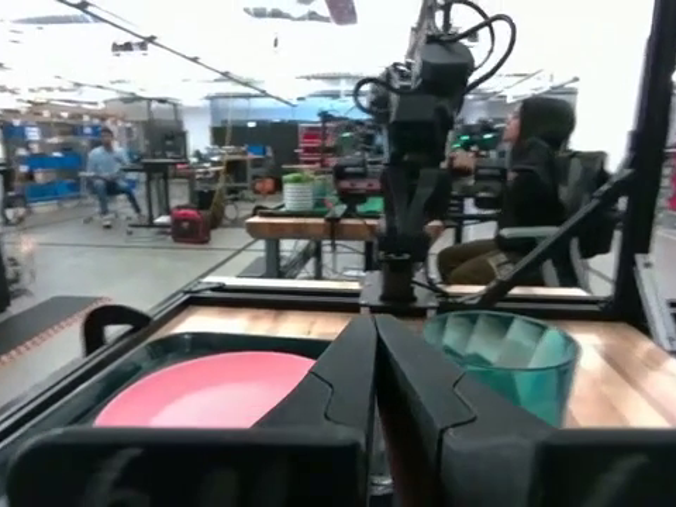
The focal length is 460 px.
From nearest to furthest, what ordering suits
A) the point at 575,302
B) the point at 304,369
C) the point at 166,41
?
the point at 304,369, the point at 575,302, the point at 166,41

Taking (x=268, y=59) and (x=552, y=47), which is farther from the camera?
(x=268, y=59)

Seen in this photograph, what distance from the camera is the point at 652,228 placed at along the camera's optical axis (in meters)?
0.70

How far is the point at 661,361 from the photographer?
1.978ft

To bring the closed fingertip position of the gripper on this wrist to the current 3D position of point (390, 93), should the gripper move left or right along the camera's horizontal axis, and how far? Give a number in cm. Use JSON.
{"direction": "right", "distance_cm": 4.9}

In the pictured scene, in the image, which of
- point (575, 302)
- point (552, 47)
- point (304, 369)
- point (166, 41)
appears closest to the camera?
point (304, 369)

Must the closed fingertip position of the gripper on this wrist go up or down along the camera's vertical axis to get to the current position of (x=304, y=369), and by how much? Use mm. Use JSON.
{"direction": "down", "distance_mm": 117}

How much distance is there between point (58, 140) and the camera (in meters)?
5.50

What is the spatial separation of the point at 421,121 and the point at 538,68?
5442 mm

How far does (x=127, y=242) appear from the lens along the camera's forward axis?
17.871 feet

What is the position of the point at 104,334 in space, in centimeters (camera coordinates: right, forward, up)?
(-34.5, 66.8, -12.0)

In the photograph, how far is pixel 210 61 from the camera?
5675 millimetres

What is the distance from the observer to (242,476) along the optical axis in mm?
35

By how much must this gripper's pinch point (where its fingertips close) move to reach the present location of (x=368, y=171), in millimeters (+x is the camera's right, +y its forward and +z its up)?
(25, 413, 114)

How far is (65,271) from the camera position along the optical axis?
14.356 feet

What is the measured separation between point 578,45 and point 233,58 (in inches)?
156.66

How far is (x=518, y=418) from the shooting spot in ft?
0.20

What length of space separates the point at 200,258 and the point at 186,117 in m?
2.23

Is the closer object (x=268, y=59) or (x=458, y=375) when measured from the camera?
(x=458, y=375)

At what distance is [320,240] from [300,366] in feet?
4.68

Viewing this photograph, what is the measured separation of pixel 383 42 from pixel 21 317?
477.9 centimetres

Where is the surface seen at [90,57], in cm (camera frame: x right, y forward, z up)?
(-303.8, 555.2, 241.4)

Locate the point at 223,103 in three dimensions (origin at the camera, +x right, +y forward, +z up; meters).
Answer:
(-1.495, 5.928, 1.952)

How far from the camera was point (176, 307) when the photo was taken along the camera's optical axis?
0.77 meters

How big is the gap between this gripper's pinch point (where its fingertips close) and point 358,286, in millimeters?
788

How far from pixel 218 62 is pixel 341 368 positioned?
6.30 metres

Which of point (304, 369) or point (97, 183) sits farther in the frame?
point (97, 183)
